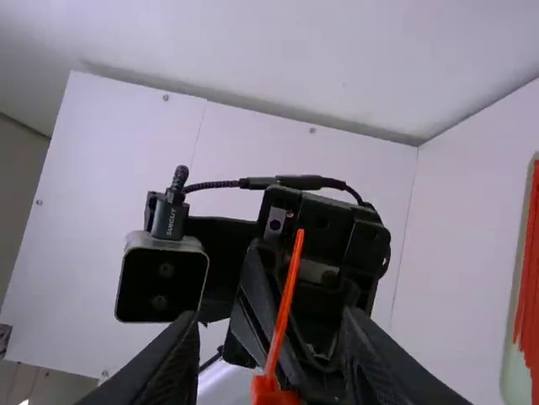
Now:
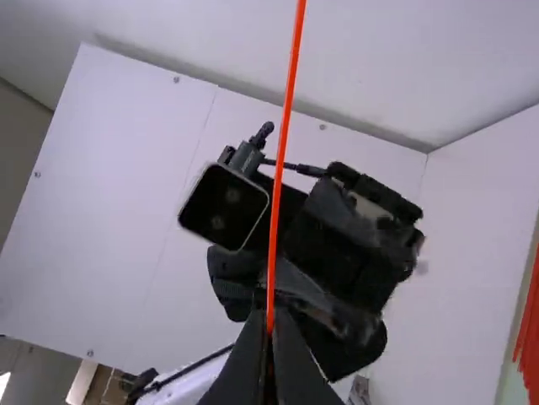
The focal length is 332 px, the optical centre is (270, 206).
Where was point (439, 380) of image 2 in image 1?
[446, 368]
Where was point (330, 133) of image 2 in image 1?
[320, 136]
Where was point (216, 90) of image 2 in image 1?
[205, 104]
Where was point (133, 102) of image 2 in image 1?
[125, 124]
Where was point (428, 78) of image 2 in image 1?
[408, 74]
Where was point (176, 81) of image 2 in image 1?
[165, 100]
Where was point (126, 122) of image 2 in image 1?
[120, 144]
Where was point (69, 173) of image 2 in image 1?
[69, 198]
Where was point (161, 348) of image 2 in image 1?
hidden
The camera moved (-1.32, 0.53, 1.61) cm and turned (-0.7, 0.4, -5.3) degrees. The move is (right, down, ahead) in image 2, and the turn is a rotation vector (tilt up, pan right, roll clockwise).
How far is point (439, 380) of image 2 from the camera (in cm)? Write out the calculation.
Same point in image 1: (446, 368)
Lens distortion: small
With the camera's turn undone = (446, 368) rotated by (0.7, -0.4, 5.3) degrees = (427, 378)
Shift in x = 427 - 439 = -12 px
Pixels from centre = 427 - 270 = 157 px
Depth = (focal length · move right - pixels from centre · move ahead) / shift = (332 · (-1.32) - 157 · 1.61) / (-12) = (-438.24 - 252.77) / (-12) = -691.01 / (-12) = 57.6 cm
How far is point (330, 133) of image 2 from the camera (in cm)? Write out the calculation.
Same point in image 1: (320, 136)
Lens distortion: small
With the camera's turn undone = (320, 136) rotated by (0.7, -0.4, 5.3) degrees = (324, 137)
Shift in x = 324 - 330 = -6 px, too small to triangulate
Estimated depth ≈ 89.2 cm
